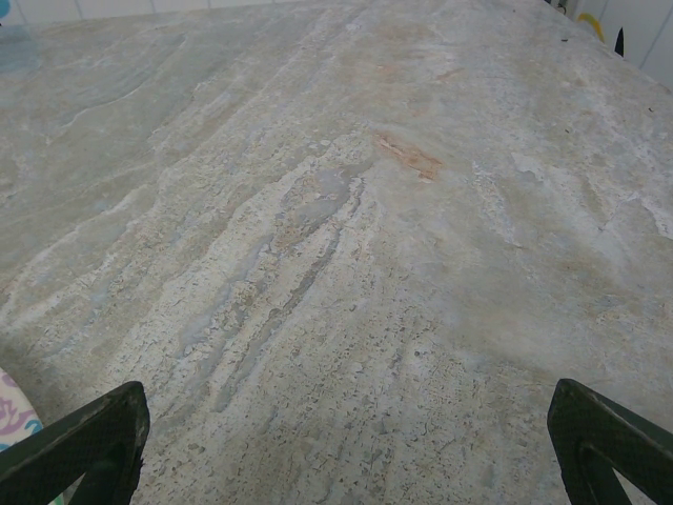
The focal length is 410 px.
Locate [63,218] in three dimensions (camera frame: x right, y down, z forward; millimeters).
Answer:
(-140, -18, 206)

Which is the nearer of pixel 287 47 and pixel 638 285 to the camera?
pixel 638 285

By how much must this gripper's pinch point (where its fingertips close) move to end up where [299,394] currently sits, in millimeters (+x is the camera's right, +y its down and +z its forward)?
(-16, 12, 42)

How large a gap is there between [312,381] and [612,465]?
89 millimetres

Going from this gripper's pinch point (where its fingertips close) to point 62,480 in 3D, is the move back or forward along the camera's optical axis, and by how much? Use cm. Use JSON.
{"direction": "back", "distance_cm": 2.7}

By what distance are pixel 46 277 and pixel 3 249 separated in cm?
3.5

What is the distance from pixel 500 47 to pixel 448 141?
5.72 inches

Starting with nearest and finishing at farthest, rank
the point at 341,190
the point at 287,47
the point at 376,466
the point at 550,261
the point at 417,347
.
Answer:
the point at 376,466, the point at 417,347, the point at 550,261, the point at 341,190, the point at 287,47

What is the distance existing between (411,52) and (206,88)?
0.160m

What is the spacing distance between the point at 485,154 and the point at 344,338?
137 millimetres

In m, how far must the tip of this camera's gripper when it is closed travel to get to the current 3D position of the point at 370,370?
0.048

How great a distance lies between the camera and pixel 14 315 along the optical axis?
0.165 meters

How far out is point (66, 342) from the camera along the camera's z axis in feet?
0.510

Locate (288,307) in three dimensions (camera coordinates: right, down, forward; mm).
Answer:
(-20, 21, 161)

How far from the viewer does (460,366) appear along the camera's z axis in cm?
14.1

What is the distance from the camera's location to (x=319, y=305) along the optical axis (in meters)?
0.161

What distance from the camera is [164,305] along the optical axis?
0.165 metres

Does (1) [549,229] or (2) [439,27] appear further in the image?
(2) [439,27]

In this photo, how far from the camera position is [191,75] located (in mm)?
314

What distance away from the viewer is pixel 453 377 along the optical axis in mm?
138

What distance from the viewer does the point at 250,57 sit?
0.332 metres

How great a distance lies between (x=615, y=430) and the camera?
0.072 meters

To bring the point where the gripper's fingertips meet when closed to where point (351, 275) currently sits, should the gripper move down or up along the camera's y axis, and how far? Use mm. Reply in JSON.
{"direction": "up", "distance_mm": 26}

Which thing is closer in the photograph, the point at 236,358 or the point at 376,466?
the point at 376,466

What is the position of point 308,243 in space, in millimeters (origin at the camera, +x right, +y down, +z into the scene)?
(-14, -4, 185)

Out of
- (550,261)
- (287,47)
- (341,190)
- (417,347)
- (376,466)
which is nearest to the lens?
(376,466)

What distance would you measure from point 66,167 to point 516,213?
0.248 m
